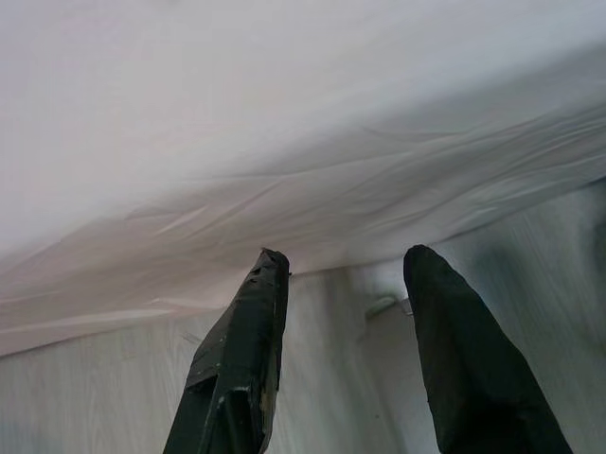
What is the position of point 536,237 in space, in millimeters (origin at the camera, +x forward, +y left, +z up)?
(547, -324, -16)

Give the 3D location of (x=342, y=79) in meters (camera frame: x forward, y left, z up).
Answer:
(0.185, -0.017, 0.070)

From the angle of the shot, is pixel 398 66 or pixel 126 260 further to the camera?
pixel 126 260

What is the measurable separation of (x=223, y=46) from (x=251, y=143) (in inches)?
2.11

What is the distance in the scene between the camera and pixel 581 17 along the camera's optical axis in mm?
166

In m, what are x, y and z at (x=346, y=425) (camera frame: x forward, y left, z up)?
(0.518, -0.052, -0.265)

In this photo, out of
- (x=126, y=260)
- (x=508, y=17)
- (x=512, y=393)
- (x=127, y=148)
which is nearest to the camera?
(x=512, y=393)

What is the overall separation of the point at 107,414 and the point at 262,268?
0.69 metres

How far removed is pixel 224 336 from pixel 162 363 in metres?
0.62

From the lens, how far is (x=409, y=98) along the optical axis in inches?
7.34

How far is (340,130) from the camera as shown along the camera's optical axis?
0.20 m

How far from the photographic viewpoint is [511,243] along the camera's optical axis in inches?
21.66

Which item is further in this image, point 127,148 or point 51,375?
point 51,375

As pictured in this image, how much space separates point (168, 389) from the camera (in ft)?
1.99

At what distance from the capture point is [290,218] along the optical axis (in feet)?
0.89

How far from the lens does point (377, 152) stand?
0.701 ft

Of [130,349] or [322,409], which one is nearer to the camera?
[322,409]

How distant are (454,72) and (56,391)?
30.38 inches

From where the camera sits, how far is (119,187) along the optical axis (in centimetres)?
21.6

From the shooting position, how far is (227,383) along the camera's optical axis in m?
0.06

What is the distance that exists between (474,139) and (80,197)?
8.86 inches

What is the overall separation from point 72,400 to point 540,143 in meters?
0.75

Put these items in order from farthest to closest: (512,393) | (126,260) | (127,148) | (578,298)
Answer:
(578,298)
(126,260)
(127,148)
(512,393)
